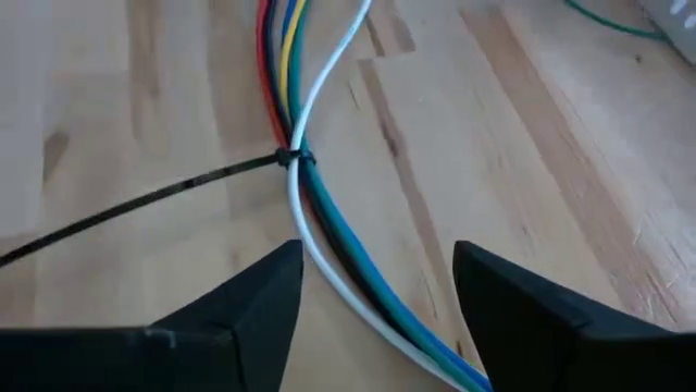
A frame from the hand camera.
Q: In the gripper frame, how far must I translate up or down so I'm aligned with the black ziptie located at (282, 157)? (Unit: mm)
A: 10 mm up
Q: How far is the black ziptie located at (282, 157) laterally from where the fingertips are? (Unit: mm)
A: 45 mm to the left
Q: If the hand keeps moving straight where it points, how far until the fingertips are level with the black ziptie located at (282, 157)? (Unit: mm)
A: about 86 mm
